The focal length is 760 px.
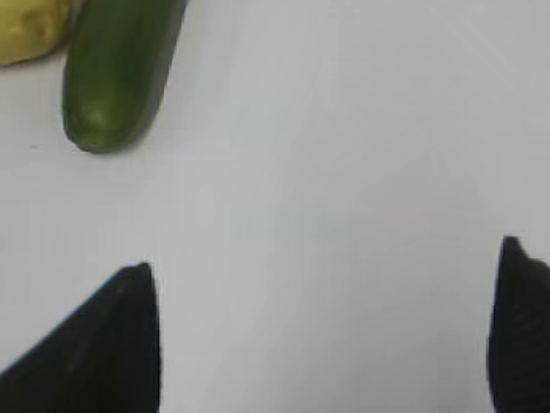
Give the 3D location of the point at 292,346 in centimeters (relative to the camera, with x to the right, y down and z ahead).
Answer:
(0.8, 6.1, 34.4)

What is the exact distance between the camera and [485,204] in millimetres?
376

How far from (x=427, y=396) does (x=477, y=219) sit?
0.092 metres

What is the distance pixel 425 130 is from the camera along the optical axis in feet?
1.316

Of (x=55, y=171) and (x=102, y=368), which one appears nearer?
(x=102, y=368)

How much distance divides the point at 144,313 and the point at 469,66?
0.352 m

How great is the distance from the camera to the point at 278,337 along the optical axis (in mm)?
346

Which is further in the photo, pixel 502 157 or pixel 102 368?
pixel 502 157

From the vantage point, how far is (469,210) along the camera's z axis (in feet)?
1.229

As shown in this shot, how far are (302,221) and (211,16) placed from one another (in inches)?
5.90

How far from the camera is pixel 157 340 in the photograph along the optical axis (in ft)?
0.389

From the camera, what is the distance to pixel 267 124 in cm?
40.8

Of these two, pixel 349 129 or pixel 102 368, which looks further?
pixel 349 129

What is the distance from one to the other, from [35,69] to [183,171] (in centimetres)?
11.0

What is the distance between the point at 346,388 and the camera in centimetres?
33.3

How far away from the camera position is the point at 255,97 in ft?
1.371

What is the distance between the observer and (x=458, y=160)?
0.390 metres

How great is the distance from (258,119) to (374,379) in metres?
0.151

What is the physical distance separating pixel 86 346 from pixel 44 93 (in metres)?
0.355

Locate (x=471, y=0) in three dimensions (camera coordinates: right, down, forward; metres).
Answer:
(0.119, -0.124, 0.451)

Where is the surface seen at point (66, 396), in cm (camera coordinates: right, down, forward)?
(-2.1, 1.9, 8.3)
